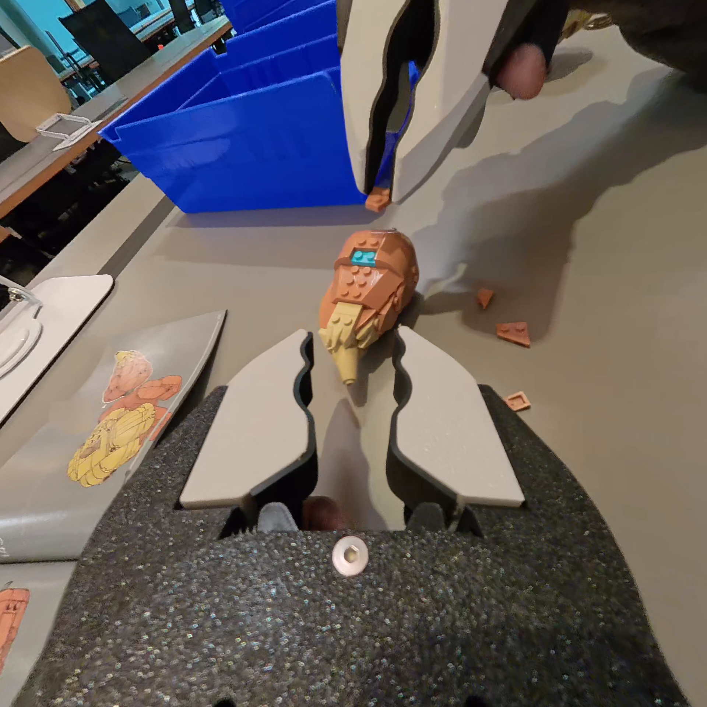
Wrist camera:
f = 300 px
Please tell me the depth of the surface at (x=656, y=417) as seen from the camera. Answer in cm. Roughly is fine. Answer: ~13 cm
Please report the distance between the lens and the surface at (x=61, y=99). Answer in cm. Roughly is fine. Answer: ~138 cm
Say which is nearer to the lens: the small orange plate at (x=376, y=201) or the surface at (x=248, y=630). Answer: The surface at (x=248, y=630)
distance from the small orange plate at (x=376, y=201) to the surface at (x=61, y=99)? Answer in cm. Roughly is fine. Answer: ~214 cm
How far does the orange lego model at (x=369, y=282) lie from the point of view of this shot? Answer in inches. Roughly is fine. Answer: ~7 in
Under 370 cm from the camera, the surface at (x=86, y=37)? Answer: Yes
